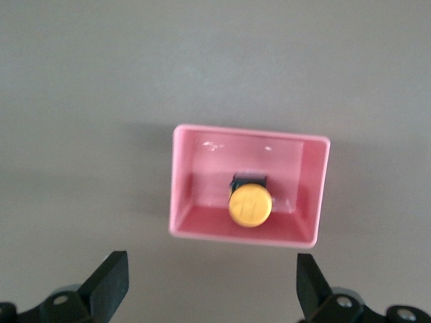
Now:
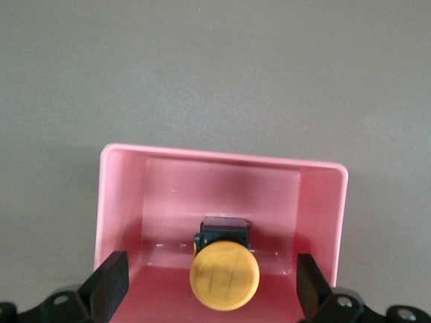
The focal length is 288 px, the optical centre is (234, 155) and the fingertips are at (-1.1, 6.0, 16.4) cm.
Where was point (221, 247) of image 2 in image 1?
[248, 188]
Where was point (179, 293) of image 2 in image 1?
[219, 220]
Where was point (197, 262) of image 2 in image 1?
[234, 196]
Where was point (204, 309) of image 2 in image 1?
[237, 226]
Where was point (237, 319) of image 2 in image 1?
[258, 233]
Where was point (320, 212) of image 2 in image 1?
[313, 169]
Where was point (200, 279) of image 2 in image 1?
[235, 207]
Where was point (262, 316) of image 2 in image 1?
[274, 234]
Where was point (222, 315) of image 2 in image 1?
[248, 232]
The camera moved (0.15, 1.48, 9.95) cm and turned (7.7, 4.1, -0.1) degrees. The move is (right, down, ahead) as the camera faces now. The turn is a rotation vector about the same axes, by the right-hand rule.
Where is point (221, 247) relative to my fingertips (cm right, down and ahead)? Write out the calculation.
In image 1: (248, 188)
Lens distortion: small
Corrected for the turn = (248, 188) rotated by (-7.7, -4.1, 0.1) degrees = (227, 228)
Parallax in y = 228 − 247 = -19 px
Pixels from centre = 228 − 155 = 73 px
Depth = (focal length × move down − pixels from centre × move ahead) ÷ parallax = (288 × 1.48 − 73 × 9.95) ÷ (-19) = (426.24 − 726.35) ÷ (-19) = -300.11 ÷ (-19) = 15.8 cm
Right of the camera = (x − centre x) × depth ÷ focal length = (221 − 234) × 15.8 ÷ 288 = -0.7 cm
Down from the camera = (y − centre y) × depth ÷ focal length = (247 − 155) × 15.8 ÷ 288 = 5.0 cm
Offset = (right, down, depth) − fingertips = (-0.7, 5.0, 15.8) − (-1.1, 6.0, 16.4) = (0.4, -1.0, -0.6) cm
Between the fingers? yes
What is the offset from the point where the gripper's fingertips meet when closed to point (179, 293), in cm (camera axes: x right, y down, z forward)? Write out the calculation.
In image 1: (219, 220)
Lens distortion: small
Corrected for the turn = (219, 220) rotated by (-7.7, -4.1, 0.1) degrees = (197, 263)
Parallax in y = 263 − 293 = -30 px
Pixels from centre = 263 − 155 = 108 px
Depth = (focal length × move down − pixels from centre × move ahead) ÷ parallax = (288 × 1.48 − 108 × 9.95) ÷ (-30) = (426.24 − 1074.6) ÷ (-30) = -648.36 ÷ (-30) = 21.6 cm
Right of the camera = (x − centre x) × depth ÷ focal length = (179 − 234) × 21.6 ÷ 288 = -4.1 cm
Down from the camera = (y − centre y) × depth ÷ focal length = (293 − 155) × 21.6 ÷ 288 = 10.4 cm
Offset = (right, down, depth) − fingertips = (-4.1, 10.4, 21.6) − (-1.1, 6.0, 16.4) = (-3.0, 4.4, 5.2) cm
Between the fingers? no
